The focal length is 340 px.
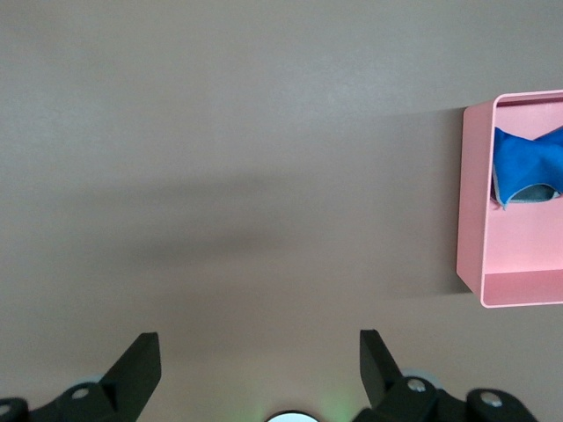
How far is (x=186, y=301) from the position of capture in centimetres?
64.6

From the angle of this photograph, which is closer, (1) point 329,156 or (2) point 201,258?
(1) point 329,156

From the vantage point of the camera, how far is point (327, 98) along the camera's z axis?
0.553 m

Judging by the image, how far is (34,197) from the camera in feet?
1.977

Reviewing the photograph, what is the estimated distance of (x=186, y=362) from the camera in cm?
67.9

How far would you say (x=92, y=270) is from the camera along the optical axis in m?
0.634

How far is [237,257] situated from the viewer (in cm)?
62.2

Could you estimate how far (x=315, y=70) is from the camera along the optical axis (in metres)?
0.543

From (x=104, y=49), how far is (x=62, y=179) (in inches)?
9.19

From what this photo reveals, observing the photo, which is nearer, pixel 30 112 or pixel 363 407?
pixel 30 112

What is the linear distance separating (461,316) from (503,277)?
10.5cm

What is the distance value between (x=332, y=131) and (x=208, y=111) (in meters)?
0.208

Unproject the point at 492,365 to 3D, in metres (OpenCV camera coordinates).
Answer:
(0.413, 0.303, 0.667)

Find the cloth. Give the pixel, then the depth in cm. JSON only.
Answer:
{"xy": [528, 158], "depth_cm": 50.2}

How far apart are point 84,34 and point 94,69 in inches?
2.05

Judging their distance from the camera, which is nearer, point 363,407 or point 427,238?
point 427,238

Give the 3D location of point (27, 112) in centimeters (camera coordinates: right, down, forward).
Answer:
(-43.1, -16.8, 56.8)

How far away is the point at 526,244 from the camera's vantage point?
1.997ft
